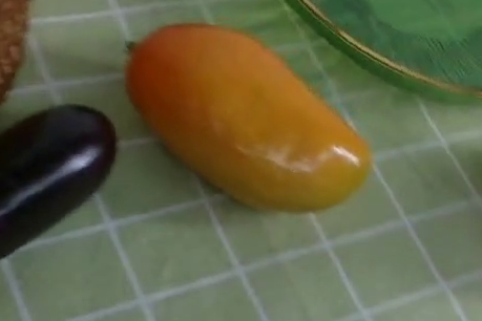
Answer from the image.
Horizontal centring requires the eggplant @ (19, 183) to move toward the right.
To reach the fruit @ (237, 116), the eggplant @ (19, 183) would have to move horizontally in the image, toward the right.
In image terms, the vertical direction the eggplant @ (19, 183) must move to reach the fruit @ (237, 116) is up.
